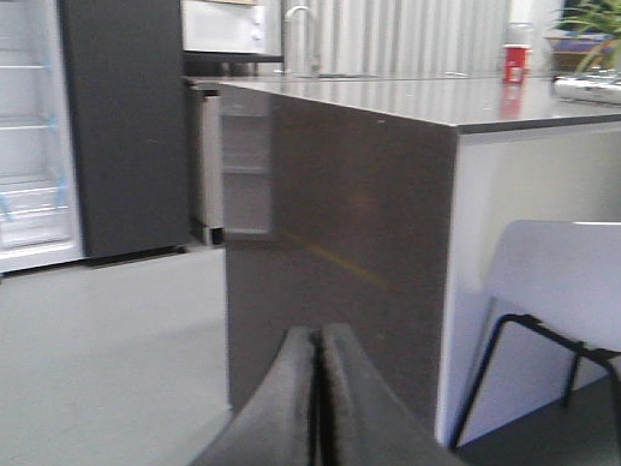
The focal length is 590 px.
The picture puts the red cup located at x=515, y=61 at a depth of 5.8 feet.
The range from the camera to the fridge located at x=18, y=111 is 9.4 feet.
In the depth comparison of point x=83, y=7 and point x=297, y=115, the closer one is point x=297, y=115.
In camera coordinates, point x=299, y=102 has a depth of 3.8 feet.
